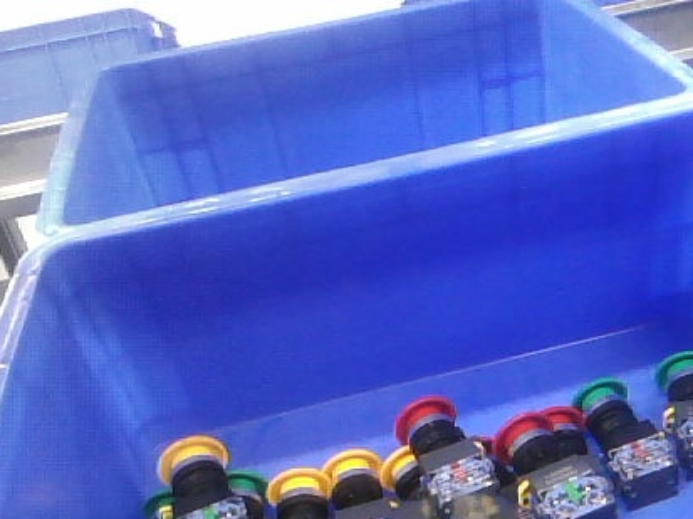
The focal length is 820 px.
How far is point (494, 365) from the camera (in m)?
0.580
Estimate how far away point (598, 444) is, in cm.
49.9
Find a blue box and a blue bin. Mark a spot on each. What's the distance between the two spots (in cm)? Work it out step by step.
Blue box: at (19, 74), depth: about 134.3 cm
Blue bin: at (232, 116), depth: about 75.5 cm
Offset in the image plane: about 55.3 cm
Depth offset = 134.3 - 75.5 = 58.8 cm
Total distance = sqrt(offset in the image plane^2 + depth offset^2) = sqrt(55.3^2 + 58.8^2) = 80.7 cm
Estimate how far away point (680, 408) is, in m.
0.488
